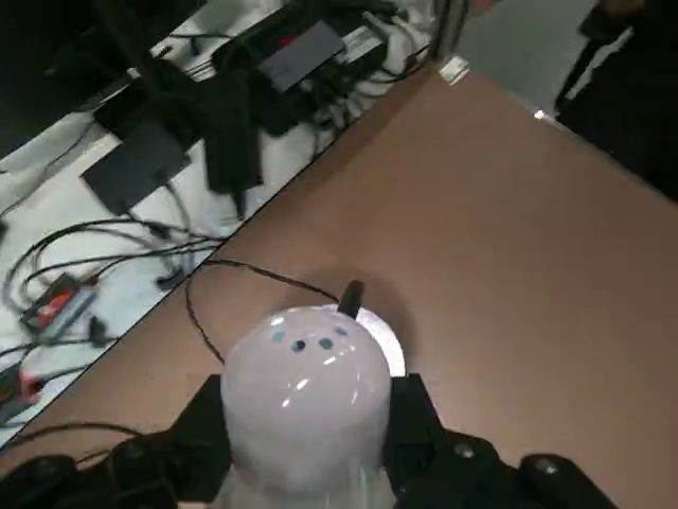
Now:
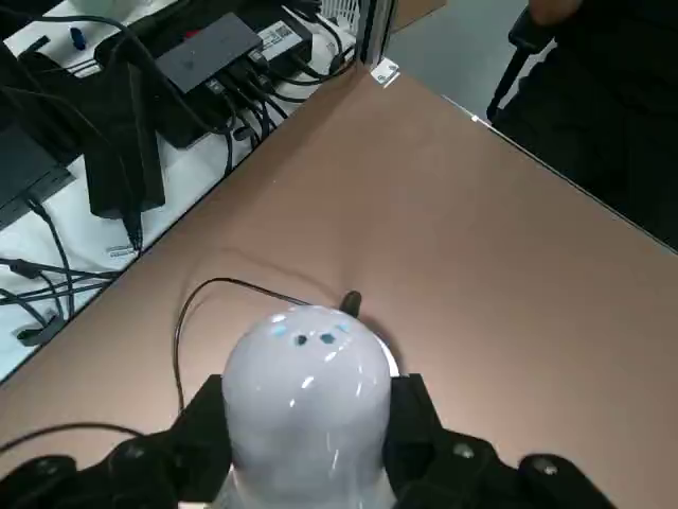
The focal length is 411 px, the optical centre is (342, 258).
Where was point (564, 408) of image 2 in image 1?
[599, 376]
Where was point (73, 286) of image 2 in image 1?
[194, 247]
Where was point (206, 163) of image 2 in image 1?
[296, 150]
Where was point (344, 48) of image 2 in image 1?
[418, 47]
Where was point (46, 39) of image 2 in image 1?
[170, 48]
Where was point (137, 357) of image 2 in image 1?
[240, 305]
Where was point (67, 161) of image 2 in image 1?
[187, 147]
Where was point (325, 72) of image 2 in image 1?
[399, 72]
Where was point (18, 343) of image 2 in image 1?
[154, 288]
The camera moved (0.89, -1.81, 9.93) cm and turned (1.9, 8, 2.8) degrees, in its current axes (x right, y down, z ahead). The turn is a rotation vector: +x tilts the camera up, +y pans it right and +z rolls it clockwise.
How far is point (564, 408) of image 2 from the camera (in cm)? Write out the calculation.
Same point in image 1: (599, 376)
Lens distortion: small
With the camera's turn undone = (599, 376) rotated by (-1.9, -8, -2.8) degrees = (532, 371)
Parallax in y = 371 − 408 = -37 px
Pixels from centre = 371 − 258 = 113 px
Depth = (focal length × move down − pixels from centre × move ahead) ÷ parallax = (411 × (-1.81) − 113 × 9.93) ÷ (-37) = (-743.91 − 1122.09) ÷ (-37) = -1866 ÷ (-37) = 50.4 cm
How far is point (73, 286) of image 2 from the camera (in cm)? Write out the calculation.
Same point in image 1: (194, 247)
Lens distortion: small
With the camera's turn undone = (194, 247) rotated by (-1.9, -8, -2.8) degrees = (125, 270)
Parallax in x = 125 − 73 = 52 px
Pixels from centre = 125 − 342 = -217 px
Depth = (focal length × move right − pixels from centre × move ahead) ÷ parallax = (411 × 0.89 − (-217) × 9.93) ÷ 52 = (365.79 − (-2154.81)) ÷ 52 = 2520.6 ÷ 52 = 48.5 cm
